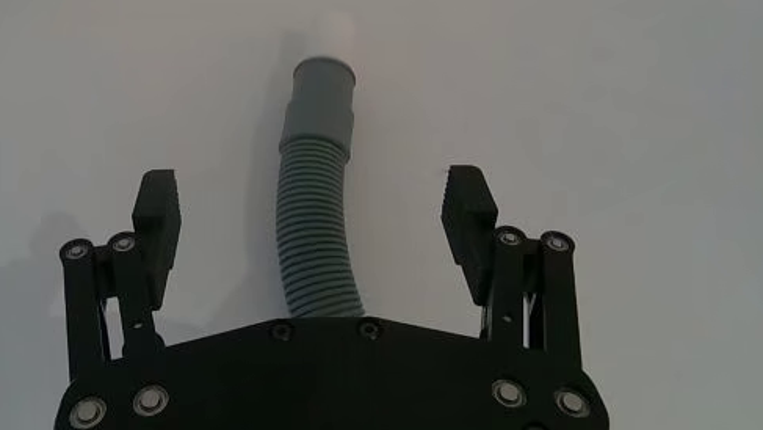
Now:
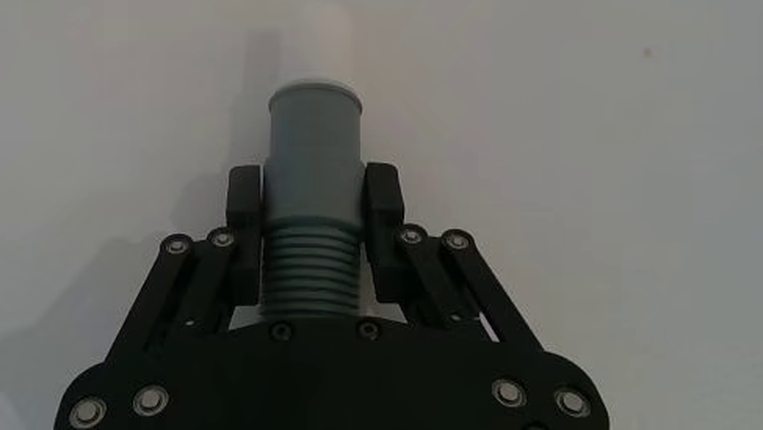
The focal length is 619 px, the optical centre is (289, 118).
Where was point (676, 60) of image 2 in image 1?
[621, 72]
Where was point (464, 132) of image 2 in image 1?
[464, 112]
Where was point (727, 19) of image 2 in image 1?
[662, 46]
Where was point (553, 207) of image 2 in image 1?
[524, 163]
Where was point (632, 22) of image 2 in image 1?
[591, 45]
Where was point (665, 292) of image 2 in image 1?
[597, 220]
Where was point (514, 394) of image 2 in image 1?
on the gripper
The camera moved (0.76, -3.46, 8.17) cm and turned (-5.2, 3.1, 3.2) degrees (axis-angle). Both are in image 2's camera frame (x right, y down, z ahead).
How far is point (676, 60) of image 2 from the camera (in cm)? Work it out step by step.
In image 1: (621, 72)
Lens distortion: small
With the camera's turn undone = (621, 72) rotated by (5.2, -3.1, -3.2) degrees = (578, 0)
Parallax in x = 578 - 676 = -98 px
Pixels from centre = 578 - 289 = 289 px
Depth = (focal length * move right - pixels from centre * move ahead) / parallax = (619 * 0.76 - 289 * 8.17) / (-98) = (470.44 - 2361.13) / (-98) = -1890.69 / (-98) = 19.3 cm
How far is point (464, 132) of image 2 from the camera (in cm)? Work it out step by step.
In image 1: (464, 112)
Lens distortion: small
With the camera's turn undone = (464, 112) rotated by (5.2, -3.1, -3.2) degrees = (427, 47)
Parallax in y = 47 - 132 = -85 px
Pixels from centre = 47 - 118 = -71 px
Depth = (focal length * move down - pixels from centre * move ahead) / parallax = (619 * (-3.46) - (-71) * 8.17) / (-85) = (-2141.74 - (-580.07)) / (-85) = -1561.67 / (-85) = 18.4 cm
